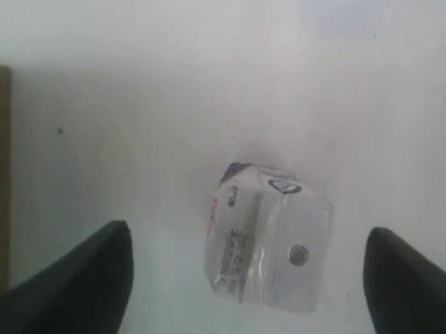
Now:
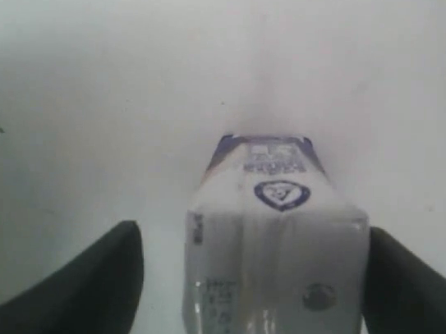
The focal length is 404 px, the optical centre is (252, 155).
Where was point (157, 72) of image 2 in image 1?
[190, 108]
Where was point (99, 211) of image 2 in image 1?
[123, 207]
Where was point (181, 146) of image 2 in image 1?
[198, 166]
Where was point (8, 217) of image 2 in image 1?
[48, 200]
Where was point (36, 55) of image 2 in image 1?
[102, 80]
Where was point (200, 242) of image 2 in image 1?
[232, 205]
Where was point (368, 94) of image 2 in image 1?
[343, 150]
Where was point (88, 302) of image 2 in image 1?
on the gripper
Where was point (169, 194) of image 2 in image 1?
[181, 202]
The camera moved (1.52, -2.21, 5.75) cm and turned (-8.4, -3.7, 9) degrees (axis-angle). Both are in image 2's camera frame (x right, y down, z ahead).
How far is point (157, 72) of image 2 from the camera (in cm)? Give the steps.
Match in image 1: (190, 108)
Lens distortion: small
With the camera's turn undone = (190, 108) rotated by (8.4, 3.7, -9) degrees = (204, 56)
Shift in x = 204 - 157 = 47 px
Pixels from centre = 204 - 252 = -48 px
Depth = (focal length × move right - pixels from centre × move ahead) / shift = (404 × 1.52 - (-48) × 5.75) / 47 = (614.08 - (-276)) / 47 = 890.08 / 47 = 18.9 cm
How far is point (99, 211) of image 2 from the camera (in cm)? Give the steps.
Match in image 1: (123, 207)
Lens distortion: small
With the camera's turn undone = (123, 207) rotated by (8.4, 3.7, -9) degrees = (157, 164)
Shift in x = 157 - 99 = 58 px
Pixels from centre = 157 - 252 = -95 px
Depth = (focal length × move right - pixels from centre × move ahead) / shift = (404 × 1.52 - (-95) × 5.75) / 58 = (614.08 - (-546.25)) / 58 = 1160.33 / 58 = 20.0 cm
